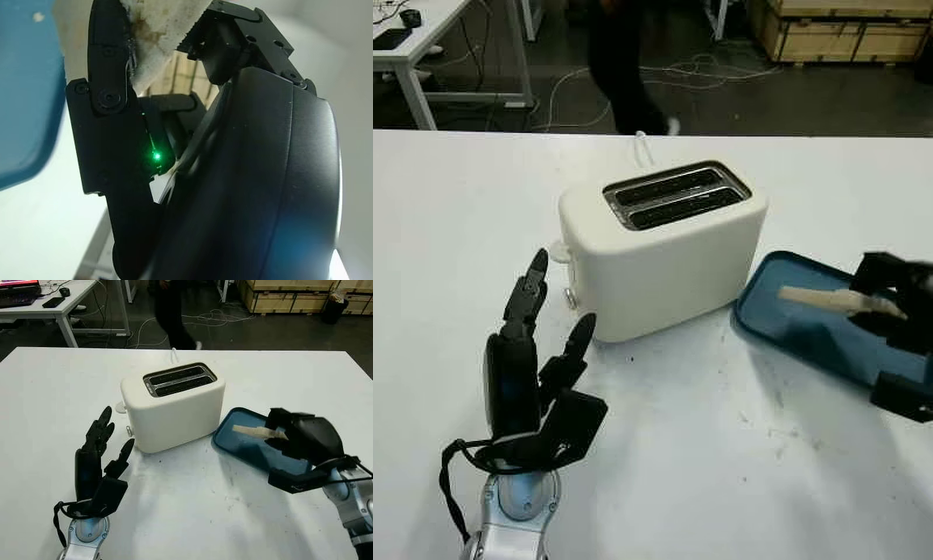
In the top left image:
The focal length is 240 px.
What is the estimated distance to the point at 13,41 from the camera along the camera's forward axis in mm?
154

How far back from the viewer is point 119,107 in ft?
0.24

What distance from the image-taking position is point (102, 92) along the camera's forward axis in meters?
0.07

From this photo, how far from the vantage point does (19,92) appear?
0.18 m

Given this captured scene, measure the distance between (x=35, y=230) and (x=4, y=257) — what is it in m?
0.04

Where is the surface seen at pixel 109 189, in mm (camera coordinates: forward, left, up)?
(69, 22, -14)

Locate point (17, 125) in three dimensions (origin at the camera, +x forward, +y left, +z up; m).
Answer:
(0.195, 0.143, 0.012)

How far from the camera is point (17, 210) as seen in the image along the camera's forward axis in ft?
0.78

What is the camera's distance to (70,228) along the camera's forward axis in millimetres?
391

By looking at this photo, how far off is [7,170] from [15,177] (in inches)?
0.42

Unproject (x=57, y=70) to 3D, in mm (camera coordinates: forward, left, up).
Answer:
(210, 119, 63)

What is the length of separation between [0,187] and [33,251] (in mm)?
153

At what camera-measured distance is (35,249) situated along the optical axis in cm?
30.1

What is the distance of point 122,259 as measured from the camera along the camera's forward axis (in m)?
0.07

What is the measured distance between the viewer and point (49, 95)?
0.22m

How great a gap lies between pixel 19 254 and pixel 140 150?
11.52 inches
